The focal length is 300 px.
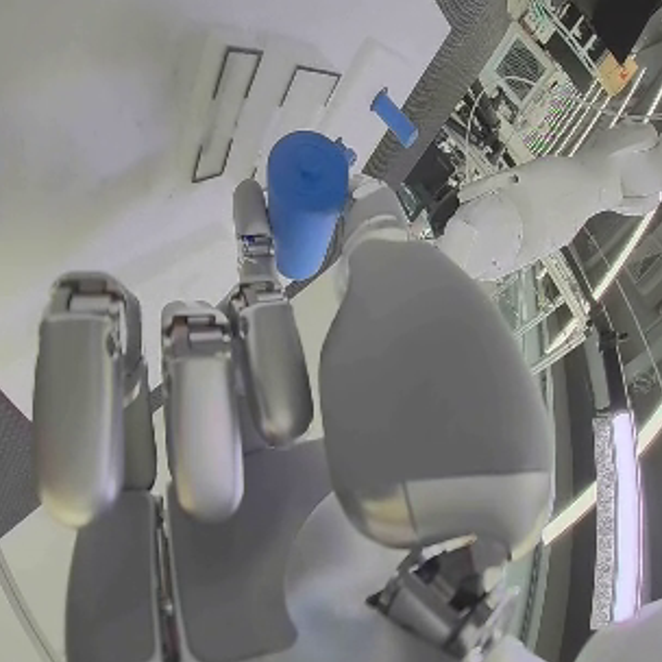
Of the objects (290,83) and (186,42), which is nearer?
(186,42)

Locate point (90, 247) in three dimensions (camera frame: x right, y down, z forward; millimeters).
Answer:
(-107, -25, 100)

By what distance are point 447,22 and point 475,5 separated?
7.1 cm

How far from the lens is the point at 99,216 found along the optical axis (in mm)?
95

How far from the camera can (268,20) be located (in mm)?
90

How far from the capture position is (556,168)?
0.303m

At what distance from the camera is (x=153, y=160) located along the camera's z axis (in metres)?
0.099

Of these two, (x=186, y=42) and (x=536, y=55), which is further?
(x=536, y=55)

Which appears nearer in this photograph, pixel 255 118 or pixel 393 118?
pixel 255 118

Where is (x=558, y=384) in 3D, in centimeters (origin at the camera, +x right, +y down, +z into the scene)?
(258.1, 59.2, 277.5)

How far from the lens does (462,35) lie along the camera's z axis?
256mm

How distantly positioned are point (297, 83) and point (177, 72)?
0.218 ft

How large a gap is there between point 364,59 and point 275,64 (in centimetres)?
9.3

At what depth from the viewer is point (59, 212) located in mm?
77

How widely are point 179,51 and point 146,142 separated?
33mm

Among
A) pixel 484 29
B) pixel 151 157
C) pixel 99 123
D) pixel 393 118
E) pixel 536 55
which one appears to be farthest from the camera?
pixel 536 55

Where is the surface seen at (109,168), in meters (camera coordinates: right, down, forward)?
(-0.086, -0.047, 0.085)

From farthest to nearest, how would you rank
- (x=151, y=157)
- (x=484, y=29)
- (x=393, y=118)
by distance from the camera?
(x=484, y=29), (x=393, y=118), (x=151, y=157)

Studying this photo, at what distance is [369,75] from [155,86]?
162 millimetres

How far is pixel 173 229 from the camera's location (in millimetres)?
141

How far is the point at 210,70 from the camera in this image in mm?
85

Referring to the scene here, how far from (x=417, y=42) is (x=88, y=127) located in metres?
0.252

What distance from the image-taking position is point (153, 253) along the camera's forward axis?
14.1cm
